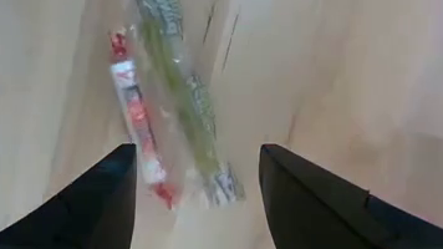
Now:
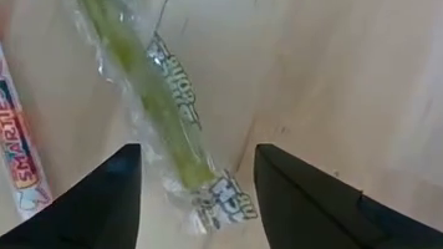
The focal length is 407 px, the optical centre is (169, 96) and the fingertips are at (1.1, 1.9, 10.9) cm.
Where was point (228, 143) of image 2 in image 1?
[279, 123]
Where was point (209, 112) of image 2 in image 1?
[263, 102]
